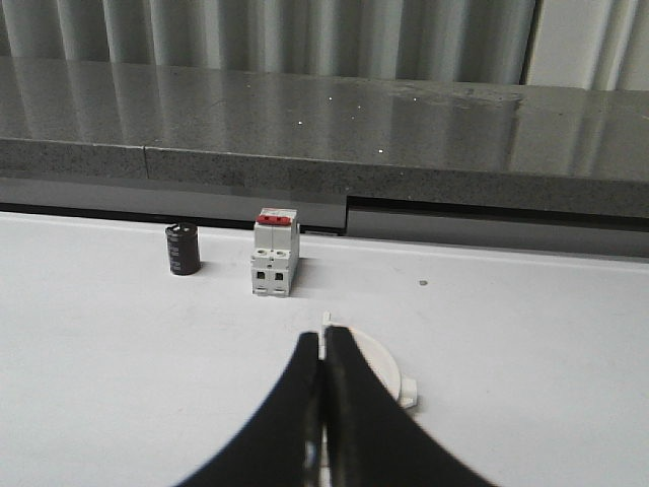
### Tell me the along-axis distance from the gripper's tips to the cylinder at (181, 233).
Estimated 36.1 cm.

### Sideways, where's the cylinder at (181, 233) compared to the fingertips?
Something like 14.4 cm to the left.

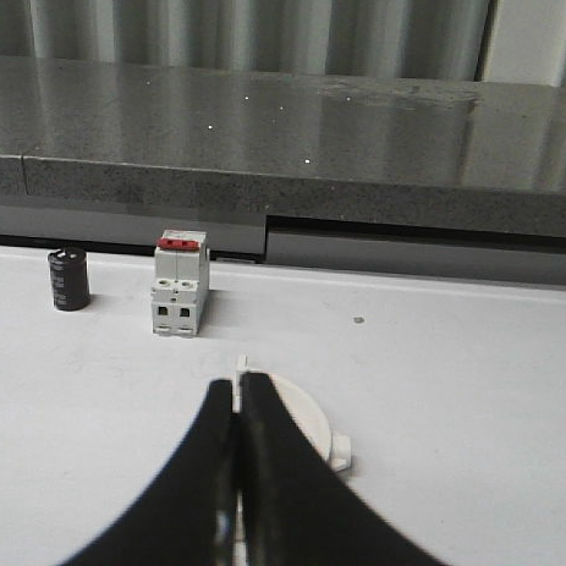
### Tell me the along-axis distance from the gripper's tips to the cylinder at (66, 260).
Estimated 36.1 cm.

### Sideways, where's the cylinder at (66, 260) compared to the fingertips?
Something like 14.4 cm to the left.

